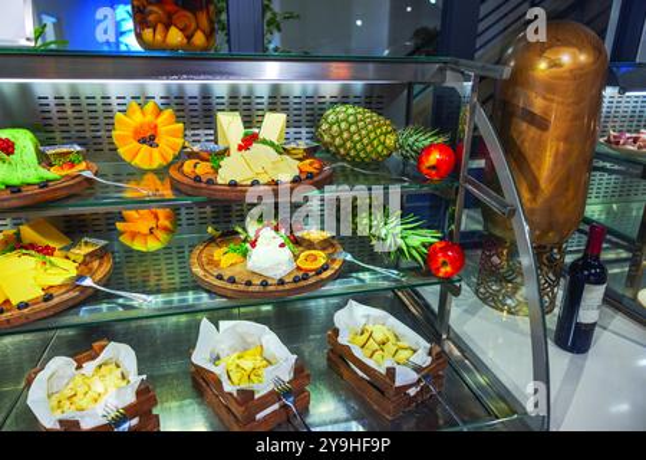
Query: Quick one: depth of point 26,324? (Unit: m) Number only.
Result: 1.16
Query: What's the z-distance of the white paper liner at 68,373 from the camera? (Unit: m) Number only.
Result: 1.29
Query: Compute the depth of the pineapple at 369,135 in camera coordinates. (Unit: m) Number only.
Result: 1.35
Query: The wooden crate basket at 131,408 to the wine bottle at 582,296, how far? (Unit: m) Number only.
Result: 1.03
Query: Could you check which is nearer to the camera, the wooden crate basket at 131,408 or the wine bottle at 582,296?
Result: wooden crate basket
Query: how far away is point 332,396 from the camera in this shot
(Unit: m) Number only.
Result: 1.38
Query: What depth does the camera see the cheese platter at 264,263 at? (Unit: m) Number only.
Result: 1.29
